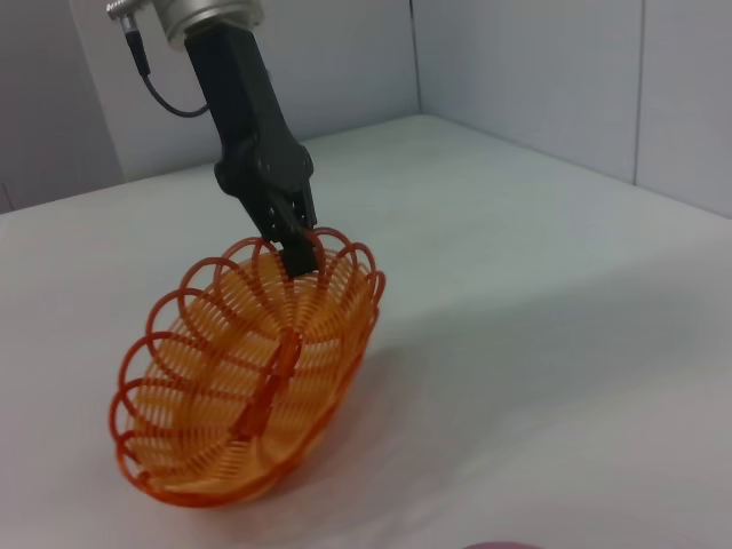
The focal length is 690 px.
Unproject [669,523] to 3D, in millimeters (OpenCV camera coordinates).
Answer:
(120, 100, 284)

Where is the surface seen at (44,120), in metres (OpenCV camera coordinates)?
(-0.440, -0.209, 0.937)

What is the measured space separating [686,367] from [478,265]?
0.561 ft

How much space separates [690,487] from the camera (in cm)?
29.9

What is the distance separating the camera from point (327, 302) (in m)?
0.390

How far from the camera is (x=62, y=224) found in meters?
0.702

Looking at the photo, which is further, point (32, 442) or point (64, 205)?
point (64, 205)

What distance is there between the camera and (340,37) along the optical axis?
0.857 m

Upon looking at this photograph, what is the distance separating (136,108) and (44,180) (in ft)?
0.971

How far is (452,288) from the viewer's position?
48.1cm

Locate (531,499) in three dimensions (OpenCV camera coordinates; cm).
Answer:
(6.9, 9.7, 30.4)

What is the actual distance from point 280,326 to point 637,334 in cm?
20.6

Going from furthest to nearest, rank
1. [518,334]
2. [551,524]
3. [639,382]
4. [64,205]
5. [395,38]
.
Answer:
1. [395,38]
2. [64,205]
3. [518,334]
4. [639,382]
5. [551,524]

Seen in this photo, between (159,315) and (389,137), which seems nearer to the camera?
(159,315)

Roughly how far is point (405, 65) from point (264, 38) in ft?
0.620

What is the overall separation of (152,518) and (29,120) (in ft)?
2.624

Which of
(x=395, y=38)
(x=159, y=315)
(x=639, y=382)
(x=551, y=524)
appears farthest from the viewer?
(x=395, y=38)

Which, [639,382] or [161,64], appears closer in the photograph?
[639,382]

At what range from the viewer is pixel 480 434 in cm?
34.5

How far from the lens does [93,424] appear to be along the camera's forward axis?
0.393 meters

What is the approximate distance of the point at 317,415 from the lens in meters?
0.346

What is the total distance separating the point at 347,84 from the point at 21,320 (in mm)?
510

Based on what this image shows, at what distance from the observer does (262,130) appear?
349 millimetres
